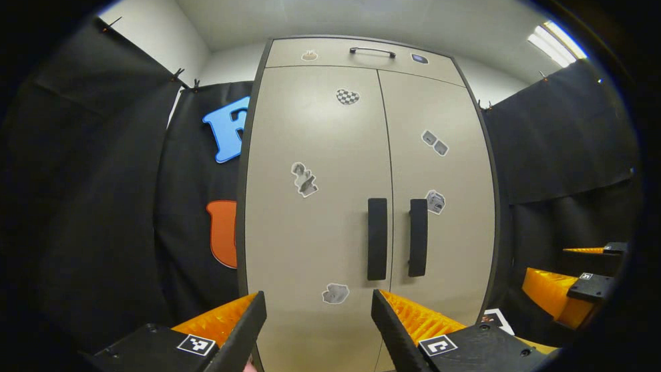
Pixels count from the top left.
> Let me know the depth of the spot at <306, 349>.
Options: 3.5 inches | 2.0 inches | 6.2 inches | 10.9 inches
10.9 inches
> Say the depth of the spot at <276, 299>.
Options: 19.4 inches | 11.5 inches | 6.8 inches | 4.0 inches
11.5 inches
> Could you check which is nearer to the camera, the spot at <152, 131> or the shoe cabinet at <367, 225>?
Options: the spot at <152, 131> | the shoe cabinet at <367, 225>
the shoe cabinet at <367, 225>
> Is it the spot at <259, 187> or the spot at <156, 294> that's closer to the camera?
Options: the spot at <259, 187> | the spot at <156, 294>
the spot at <259, 187>
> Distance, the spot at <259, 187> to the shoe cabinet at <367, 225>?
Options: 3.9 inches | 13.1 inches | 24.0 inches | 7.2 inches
7.2 inches
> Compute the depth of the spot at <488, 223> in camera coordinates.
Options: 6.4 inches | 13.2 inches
13.2 inches
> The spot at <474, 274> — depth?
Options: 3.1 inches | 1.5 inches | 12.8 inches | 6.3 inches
12.8 inches
